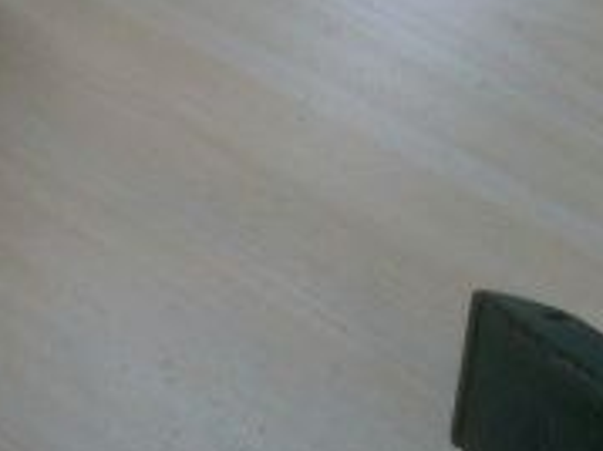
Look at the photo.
farther object (the spot at (274, 254) | the spot at (257, 18)) ... spot at (257, 18)
measured depth of the spot at (38, 432) (centimeters) ... 13.0
the spot at (21, 109) z distance from camera (centimeters) ... 16.9
farther from viewpoint the spot at (594, 1) vs the spot at (341, 294) ... spot at (594, 1)
true distance the spot at (341, 371) to the spot at (274, 254) (centimeters) ... 3.0
